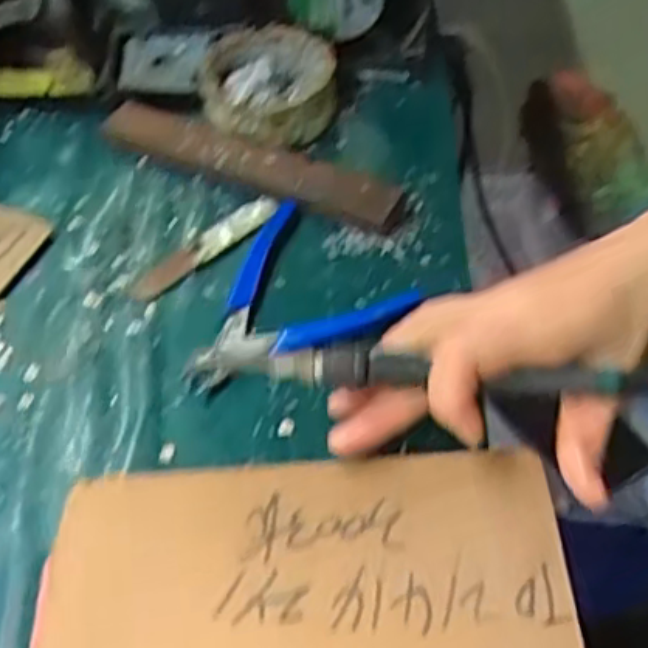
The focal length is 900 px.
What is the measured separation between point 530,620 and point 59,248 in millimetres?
328

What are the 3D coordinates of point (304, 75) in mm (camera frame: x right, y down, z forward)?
(-12, -159, 570)

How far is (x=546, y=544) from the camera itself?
1.235 feet

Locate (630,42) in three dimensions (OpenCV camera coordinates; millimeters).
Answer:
(536, -493, 1586)

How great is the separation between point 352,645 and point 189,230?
26.8cm

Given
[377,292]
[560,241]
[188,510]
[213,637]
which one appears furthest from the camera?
[560,241]

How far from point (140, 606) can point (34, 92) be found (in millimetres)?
391

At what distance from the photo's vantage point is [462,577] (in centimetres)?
36.8

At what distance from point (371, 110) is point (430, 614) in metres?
0.343

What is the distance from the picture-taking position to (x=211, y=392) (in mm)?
446

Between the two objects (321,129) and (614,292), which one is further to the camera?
(321,129)

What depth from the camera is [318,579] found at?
36.9 cm

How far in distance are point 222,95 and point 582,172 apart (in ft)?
1.903

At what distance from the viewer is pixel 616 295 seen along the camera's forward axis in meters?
0.383

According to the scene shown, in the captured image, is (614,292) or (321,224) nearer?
(614,292)

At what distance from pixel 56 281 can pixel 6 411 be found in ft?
0.277

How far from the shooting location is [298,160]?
1.782 feet

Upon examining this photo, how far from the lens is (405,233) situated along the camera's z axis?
514 mm

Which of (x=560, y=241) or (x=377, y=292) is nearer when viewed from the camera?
(x=377, y=292)

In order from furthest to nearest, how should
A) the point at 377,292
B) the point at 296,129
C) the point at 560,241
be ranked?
1. the point at 560,241
2. the point at 296,129
3. the point at 377,292

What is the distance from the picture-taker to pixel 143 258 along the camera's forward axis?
1.699ft

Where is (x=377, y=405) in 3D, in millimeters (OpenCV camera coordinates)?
(23, 35, 391)

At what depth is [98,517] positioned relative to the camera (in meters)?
0.379
